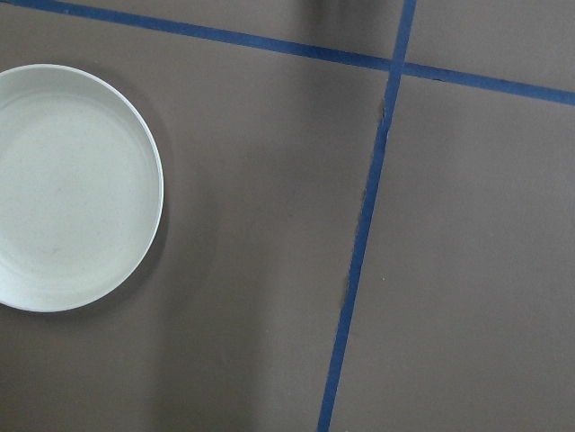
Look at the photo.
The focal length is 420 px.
Length of the straight line joining the surface at (190, 417) and the surface at (200, 229)? A rough figure will do. Use a full sentence.
The real-world distance between the surface at (190, 417) and the surface at (200, 229) is approximately 6in.

how far away is the surface at (394, 117) from the camera in this shot
A rough figure will do. Use a full sentence.
Looking through the camera, the surface at (394, 117) is about 14in away.

In the actual world, the surface at (191, 197) is how far from the surface at (503, 148)? A rough figure will do. Use a full sentence.
From the surface at (191, 197) to the surface at (503, 148) it is 10in.

I need to know: is the surface at (528, 281) over 7.2in from the camera?
Yep

Depth to the surface at (503, 148), please. A rough figure will do. Use a full sentence.
In camera coordinates, the surface at (503, 148) has a depth of 13in.

How long would a straight line from the surface at (182, 25) to the surface at (528, 281) be? A rough figure will do. Use a full sentence.
From the surface at (182, 25) to the surface at (528, 281) it is 14in.

What's the z-distance of the surface at (182, 25) from the camera? A rough figure will do. Use a full sentence.
The surface at (182, 25) lies at roughly 14in from the camera.

distance from camera to the surface at (190, 417)? A rough figure will do. Use a full sentence.
The z-distance from the camera to the surface at (190, 417) is 14in.

